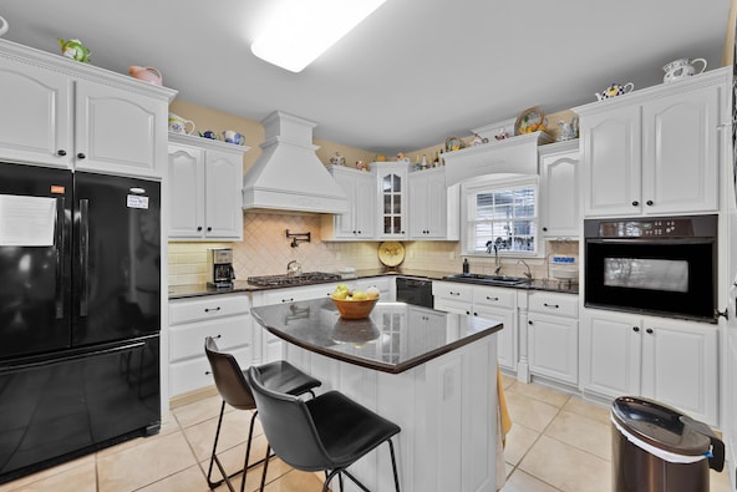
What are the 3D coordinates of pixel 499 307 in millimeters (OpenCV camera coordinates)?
(1279, 591, 3242)

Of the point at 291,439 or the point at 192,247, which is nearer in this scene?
the point at 291,439

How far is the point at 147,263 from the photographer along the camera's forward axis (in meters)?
2.39

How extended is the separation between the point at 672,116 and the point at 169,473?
398 cm

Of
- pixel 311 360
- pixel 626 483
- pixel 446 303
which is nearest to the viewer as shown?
pixel 626 483

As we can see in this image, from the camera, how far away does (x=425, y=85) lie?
113 inches

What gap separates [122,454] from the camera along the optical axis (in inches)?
86.8

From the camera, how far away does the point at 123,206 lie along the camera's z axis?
7.52ft

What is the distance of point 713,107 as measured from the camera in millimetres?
2135

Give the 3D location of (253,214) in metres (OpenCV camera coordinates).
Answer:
(-1.29, -0.35, 3.81)

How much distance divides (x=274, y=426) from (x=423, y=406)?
0.56m

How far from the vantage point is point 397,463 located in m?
1.43

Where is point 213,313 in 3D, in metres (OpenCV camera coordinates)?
(-1.34, 0.58, 2.96)

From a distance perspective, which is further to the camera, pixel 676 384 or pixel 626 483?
pixel 676 384

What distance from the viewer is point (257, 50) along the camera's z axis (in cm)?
226

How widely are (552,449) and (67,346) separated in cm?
308

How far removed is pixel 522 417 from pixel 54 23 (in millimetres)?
4104

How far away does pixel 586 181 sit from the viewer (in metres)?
2.70

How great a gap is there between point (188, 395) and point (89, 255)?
1.43 m

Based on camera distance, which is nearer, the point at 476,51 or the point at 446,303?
the point at 476,51

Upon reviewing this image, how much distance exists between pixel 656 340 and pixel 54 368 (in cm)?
395

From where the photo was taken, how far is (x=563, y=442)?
2201 millimetres

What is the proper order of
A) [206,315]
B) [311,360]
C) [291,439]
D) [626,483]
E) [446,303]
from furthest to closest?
[446,303]
[206,315]
[311,360]
[626,483]
[291,439]
